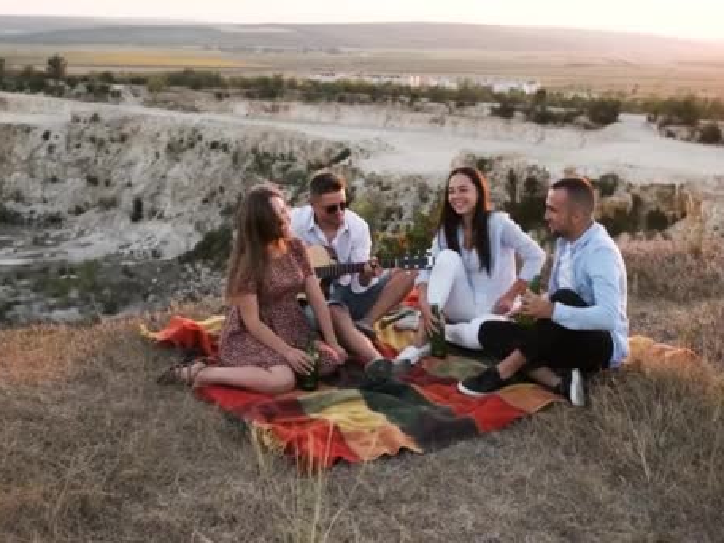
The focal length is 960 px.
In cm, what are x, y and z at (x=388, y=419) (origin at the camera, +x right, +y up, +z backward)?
(13, -76, -492)

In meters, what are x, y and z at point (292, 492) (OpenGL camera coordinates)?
(-0.29, -0.95, -4.11)

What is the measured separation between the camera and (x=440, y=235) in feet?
19.8

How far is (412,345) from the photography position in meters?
6.09

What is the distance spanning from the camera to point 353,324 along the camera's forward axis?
19.8 feet

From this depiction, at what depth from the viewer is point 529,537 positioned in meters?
3.94

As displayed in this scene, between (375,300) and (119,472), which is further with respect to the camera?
(375,300)

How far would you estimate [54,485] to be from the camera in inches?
163

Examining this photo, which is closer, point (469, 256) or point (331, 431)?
point (331, 431)

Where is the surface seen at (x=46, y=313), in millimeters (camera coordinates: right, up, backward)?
(-5358, -715, -16391)

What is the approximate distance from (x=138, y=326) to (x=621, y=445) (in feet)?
11.8

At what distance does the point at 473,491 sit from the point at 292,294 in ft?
5.86

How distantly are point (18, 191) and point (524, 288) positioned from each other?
2537 cm

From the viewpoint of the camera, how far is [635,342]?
602 centimetres

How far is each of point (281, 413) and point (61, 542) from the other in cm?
146

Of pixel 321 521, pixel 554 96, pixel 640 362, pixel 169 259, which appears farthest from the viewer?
pixel 554 96

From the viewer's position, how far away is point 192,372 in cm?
553

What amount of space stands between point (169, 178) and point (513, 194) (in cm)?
1105

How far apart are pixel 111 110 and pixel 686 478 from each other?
30.1 m

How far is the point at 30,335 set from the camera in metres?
6.75

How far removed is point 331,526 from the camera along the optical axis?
3.76 meters

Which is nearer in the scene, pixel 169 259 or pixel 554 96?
pixel 169 259

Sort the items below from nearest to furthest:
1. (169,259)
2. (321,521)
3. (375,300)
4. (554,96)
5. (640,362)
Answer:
(321,521) → (640,362) → (375,300) → (169,259) → (554,96)
